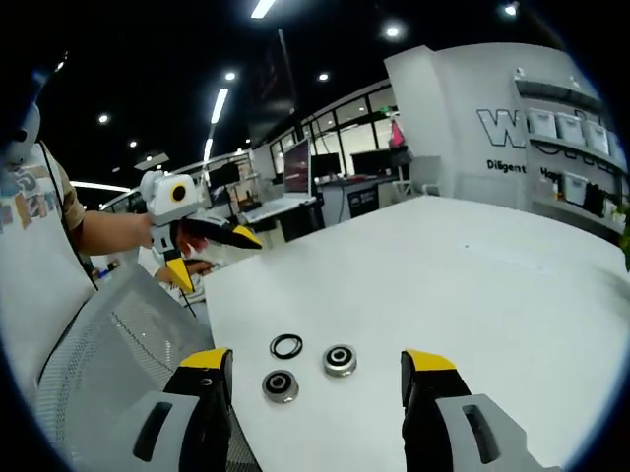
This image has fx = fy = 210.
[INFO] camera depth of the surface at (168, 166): 341.9 centimeters
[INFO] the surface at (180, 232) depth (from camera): 28.0 centimeters
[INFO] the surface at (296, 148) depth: 81.6 centimeters
